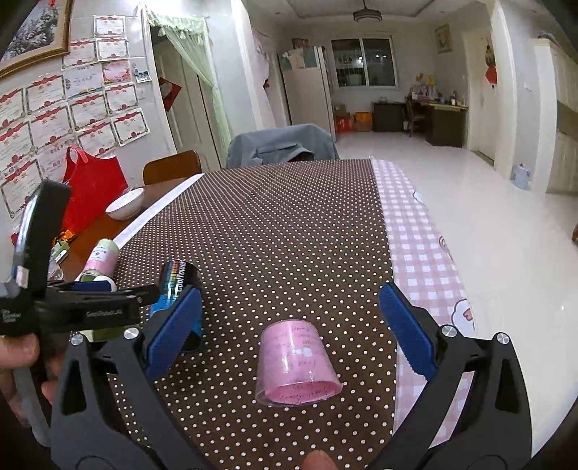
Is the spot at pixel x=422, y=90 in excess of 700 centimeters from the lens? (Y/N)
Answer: N
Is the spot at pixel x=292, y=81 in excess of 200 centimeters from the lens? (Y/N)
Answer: Y
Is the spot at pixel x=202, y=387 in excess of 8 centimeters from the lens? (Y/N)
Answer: Y
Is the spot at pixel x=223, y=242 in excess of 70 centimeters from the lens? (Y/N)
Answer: N
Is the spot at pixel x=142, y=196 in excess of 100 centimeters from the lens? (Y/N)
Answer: N
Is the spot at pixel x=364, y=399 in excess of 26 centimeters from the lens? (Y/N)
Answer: N
